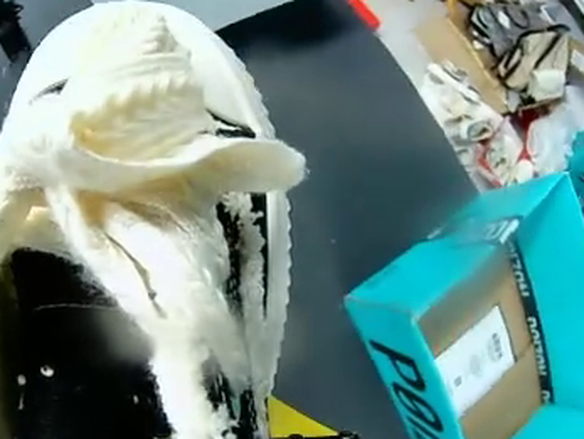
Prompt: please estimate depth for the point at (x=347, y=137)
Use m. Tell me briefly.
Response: Around 0.438 metres.

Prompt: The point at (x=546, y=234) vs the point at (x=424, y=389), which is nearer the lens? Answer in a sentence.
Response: It looks like the point at (x=424, y=389) is nearer.

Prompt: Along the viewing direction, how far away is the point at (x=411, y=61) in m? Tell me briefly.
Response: Approximately 1.424 metres.

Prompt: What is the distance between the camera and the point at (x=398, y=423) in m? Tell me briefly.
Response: About 0.401 metres from the camera.

